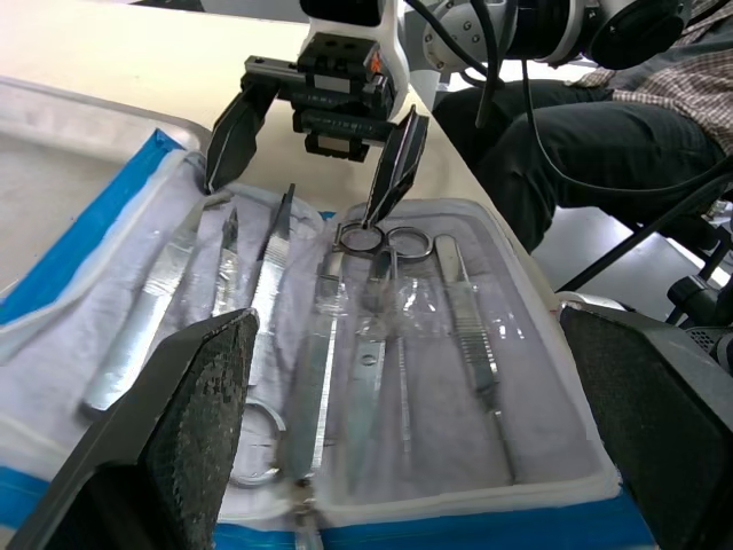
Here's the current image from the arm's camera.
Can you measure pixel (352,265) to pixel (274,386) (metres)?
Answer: approx. 0.069 meters
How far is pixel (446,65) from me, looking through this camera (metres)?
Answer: approx. 0.330 meters
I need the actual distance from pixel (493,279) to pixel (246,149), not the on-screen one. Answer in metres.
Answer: approx. 0.139 meters
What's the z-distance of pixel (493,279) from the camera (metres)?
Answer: approx. 0.203 meters
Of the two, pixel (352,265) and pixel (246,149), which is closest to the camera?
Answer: pixel (352,265)
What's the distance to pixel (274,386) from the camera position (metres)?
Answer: approx. 0.145 meters
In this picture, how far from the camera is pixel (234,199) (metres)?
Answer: approx. 0.217 meters
